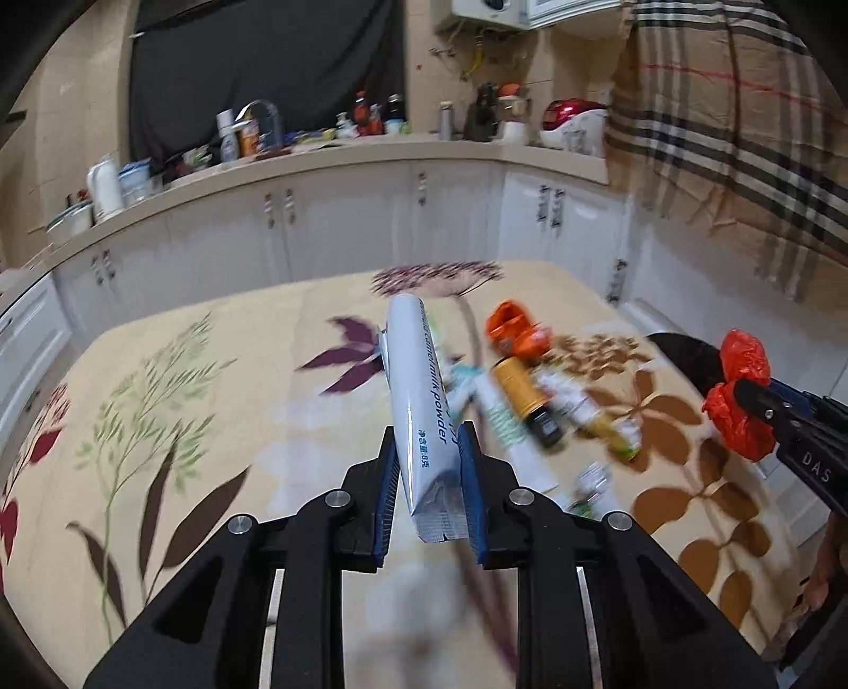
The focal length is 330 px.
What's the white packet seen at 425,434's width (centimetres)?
approximately 2.0 centimetres

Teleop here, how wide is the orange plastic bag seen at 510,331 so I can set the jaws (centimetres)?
approximately 3.7 centimetres

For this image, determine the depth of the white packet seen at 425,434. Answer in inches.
approximately 4.1 inches

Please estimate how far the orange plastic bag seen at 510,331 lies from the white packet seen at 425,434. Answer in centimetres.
approximately 17.6 centimetres

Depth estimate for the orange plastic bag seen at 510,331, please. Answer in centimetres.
approximately 26.1 centimetres

